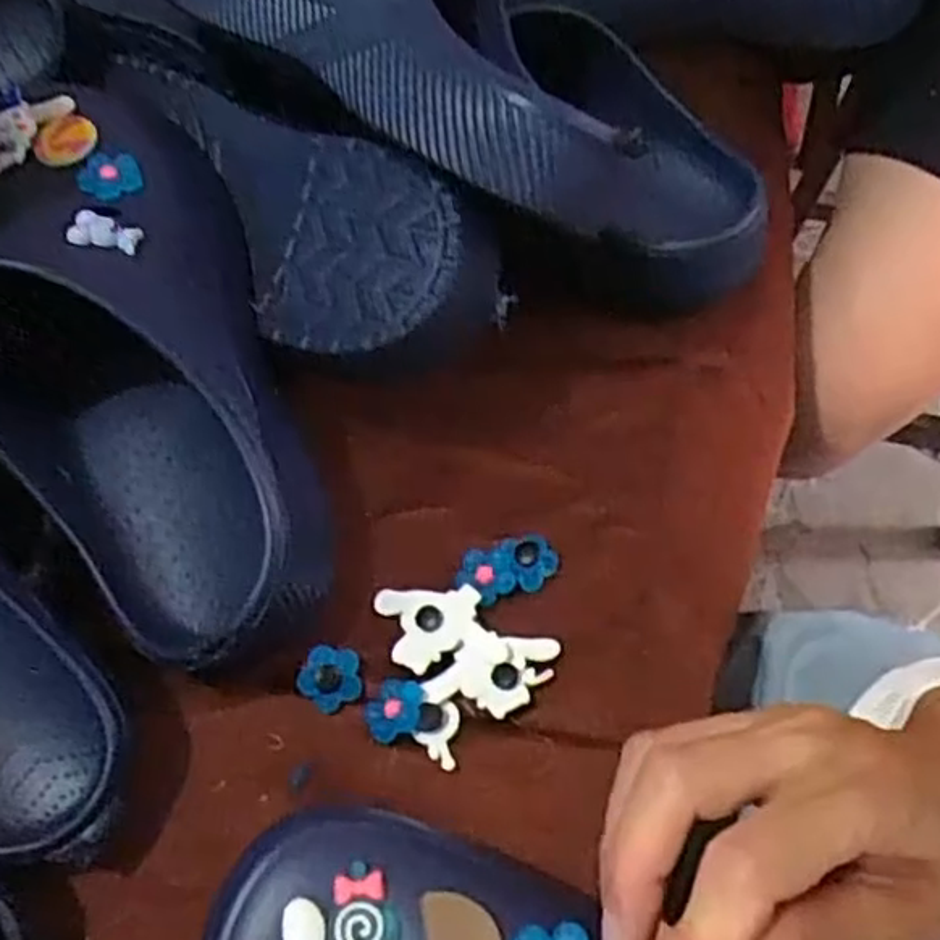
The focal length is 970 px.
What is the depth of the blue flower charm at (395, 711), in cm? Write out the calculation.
Edges: (393, 678), (393, 744)
Real span ≈ 2.5 cm
Span in pixels = 744 - 678 = 66 px
Depth = focal length × real span / span in pixels = 970 × 2.5 / 66 = 36.7 cm
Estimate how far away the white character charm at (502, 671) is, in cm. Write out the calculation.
Edges: (455, 654), (560, 653)
Real span ≈ 4.1 cm
Span in pixels = √((560 - 455)² + (654 - 653)²) = 105 px
Depth = focal length × real span / span in pixels = 970 × 4.1 / 105 = 37.9 cm
